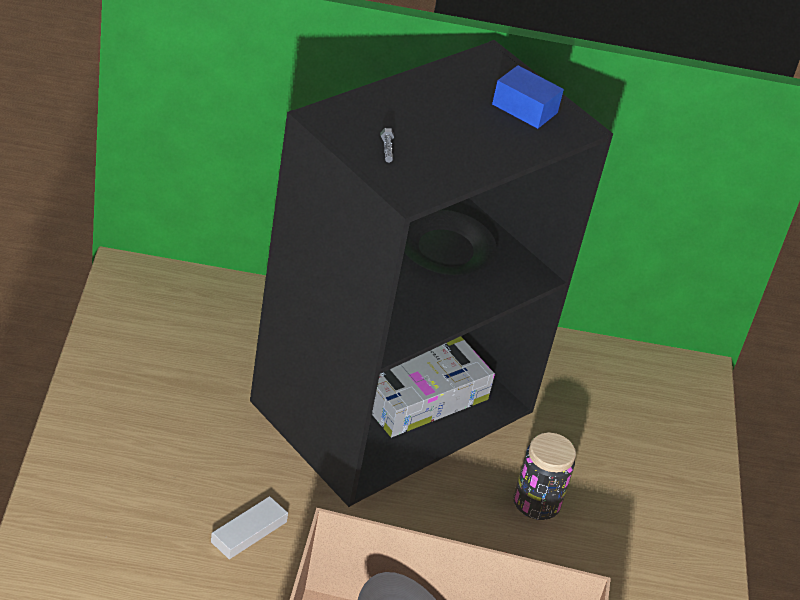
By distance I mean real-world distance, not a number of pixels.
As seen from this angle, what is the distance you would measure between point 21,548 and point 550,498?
2.487ft

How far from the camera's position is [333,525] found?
2.299 m

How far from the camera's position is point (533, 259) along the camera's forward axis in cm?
256.0

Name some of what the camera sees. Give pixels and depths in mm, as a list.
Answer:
- block (527,96): 2322 mm

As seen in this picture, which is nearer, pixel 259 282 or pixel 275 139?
pixel 275 139

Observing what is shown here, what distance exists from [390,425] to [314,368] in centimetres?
20.9

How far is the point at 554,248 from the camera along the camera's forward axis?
2.526 metres

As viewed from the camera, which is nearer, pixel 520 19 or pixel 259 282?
pixel 259 282

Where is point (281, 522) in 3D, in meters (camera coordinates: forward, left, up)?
(2.471, 0.170, -0.319)

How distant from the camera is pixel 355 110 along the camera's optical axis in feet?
7.572

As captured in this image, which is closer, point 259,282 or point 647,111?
point 647,111

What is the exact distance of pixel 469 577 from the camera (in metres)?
2.318

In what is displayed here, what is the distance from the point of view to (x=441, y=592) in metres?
2.349

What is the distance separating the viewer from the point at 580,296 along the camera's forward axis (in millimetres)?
2833

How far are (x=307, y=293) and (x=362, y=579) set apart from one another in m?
0.402

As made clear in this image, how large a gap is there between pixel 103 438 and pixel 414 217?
67.2 cm

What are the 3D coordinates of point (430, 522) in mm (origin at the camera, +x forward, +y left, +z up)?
(2524, -45, -326)

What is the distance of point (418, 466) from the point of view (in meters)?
2.589
